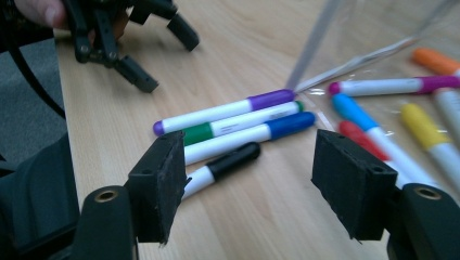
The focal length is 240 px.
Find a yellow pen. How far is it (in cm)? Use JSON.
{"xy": [435, 142], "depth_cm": 19.0}
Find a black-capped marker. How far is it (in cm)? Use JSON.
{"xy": [217, 168], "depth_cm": 17.6}
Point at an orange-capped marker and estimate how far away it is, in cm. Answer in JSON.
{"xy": [426, 56], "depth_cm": 25.8}
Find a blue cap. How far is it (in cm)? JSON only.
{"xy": [294, 122], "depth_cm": 20.3}
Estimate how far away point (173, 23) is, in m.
0.271
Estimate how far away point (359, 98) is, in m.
0.238
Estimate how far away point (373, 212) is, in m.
0.072
